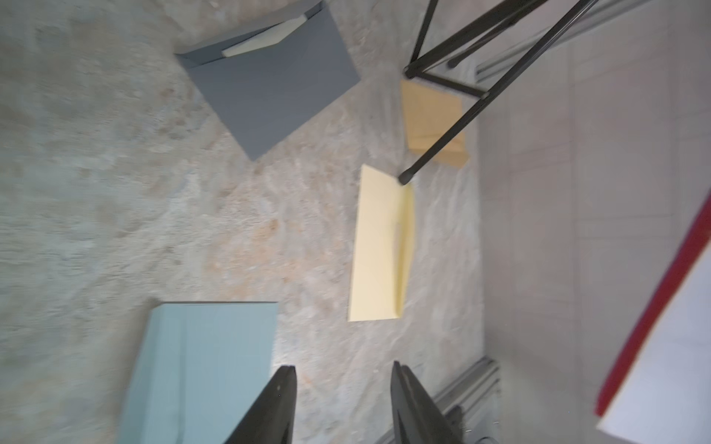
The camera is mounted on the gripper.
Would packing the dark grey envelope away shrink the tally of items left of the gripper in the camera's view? yes
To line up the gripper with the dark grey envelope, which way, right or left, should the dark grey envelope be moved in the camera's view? right
